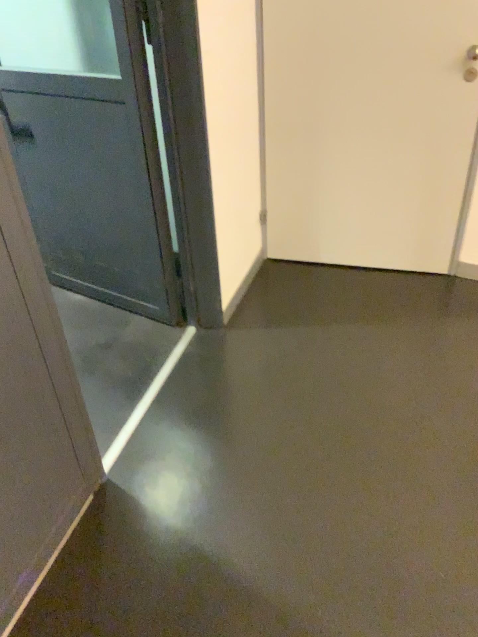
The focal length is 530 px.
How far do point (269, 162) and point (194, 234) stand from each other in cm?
70

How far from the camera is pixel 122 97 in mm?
1896

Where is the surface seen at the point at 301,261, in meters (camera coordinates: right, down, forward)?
(0.34, -0.27, 2.84)

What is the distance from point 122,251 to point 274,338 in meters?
0.77

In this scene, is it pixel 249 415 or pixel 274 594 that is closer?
pixel 274 594

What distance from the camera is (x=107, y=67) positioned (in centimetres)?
189

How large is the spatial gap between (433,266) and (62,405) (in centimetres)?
193

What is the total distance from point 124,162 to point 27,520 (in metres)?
1.31

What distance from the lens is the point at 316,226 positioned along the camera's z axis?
8.92 feet

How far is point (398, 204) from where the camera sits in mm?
2533

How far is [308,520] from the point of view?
1570 mm

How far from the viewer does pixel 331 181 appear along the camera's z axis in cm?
256

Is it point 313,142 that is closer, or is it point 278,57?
point 278,57

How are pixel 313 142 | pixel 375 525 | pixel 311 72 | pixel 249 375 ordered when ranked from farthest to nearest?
pixel 313 142 > pixel 311 72 > pixel 249 375 > pixel 375 525

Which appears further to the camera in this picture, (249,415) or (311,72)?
(311,72)

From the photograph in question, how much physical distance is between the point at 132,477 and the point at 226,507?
0.33 meters

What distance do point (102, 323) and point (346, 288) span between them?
3.90 ft

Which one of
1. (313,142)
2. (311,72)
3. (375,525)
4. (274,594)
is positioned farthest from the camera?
(313,142)

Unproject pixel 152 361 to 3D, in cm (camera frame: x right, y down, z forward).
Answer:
(-36, 21, 223)

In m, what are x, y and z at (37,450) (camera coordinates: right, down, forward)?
(-0.52, 0.36, 1.37)

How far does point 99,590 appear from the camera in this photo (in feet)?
4.67

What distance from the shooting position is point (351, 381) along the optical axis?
206 cm

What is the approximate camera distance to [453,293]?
2.53 m
